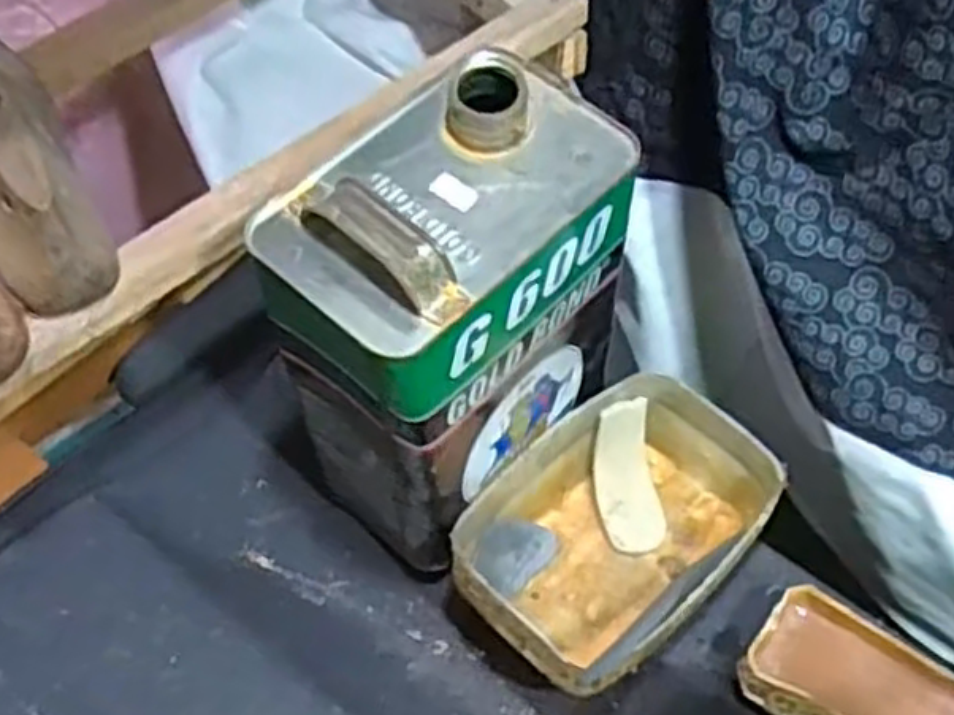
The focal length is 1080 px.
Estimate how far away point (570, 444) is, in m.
0.587
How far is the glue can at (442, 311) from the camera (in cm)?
57.7
